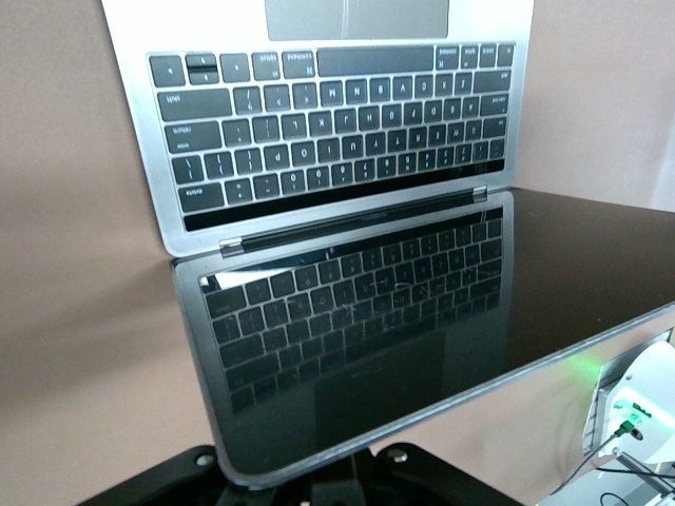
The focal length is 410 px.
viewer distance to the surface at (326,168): 29.2 cm
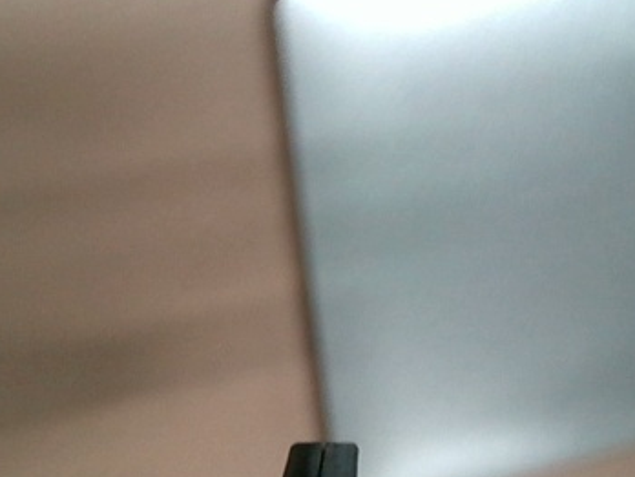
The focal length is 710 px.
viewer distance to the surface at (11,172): 21.5 cm
